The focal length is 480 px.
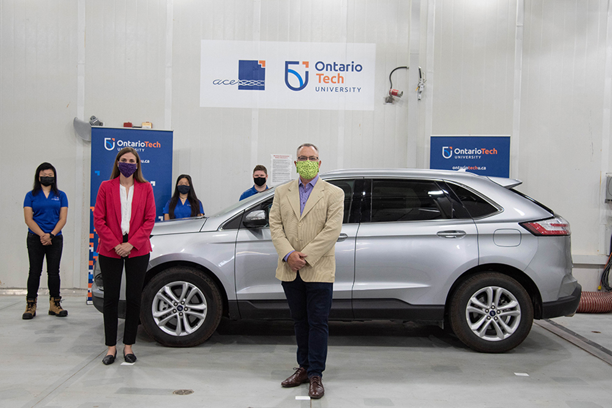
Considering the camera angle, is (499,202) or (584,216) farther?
(584,216)

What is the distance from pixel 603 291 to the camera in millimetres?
6988

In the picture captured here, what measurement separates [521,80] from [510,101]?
14.2 inches

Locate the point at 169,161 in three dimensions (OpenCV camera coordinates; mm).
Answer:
(-1870, -588, 6574)

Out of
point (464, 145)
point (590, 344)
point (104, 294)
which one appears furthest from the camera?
point (464, 145)

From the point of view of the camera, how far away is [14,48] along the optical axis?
713cm

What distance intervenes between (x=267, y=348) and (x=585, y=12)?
6.78m

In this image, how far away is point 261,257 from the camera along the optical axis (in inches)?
171

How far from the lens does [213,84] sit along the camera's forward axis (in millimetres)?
7246

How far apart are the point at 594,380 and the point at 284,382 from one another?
8.06ft

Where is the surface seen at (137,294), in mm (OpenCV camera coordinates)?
(-1413, 759, 4012)

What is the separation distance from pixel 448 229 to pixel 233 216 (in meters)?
1.98

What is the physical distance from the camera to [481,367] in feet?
13.2

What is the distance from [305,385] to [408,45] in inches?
218

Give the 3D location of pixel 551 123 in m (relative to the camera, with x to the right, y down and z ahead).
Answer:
(3.67, -1.20, 7.18)

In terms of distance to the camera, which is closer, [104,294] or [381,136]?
[104,294]

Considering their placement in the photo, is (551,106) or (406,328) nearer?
(406,328)

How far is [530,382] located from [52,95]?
715cm

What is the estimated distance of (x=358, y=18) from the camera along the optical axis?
7.29 m

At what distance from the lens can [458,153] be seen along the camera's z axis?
22.2 ft

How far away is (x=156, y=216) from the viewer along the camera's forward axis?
6.82 metres

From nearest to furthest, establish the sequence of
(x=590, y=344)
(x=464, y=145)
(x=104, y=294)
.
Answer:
1. (x=104, y=294)
2. (x=590, y=344)
3. (x=464, y=145)

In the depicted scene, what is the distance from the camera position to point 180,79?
724cm
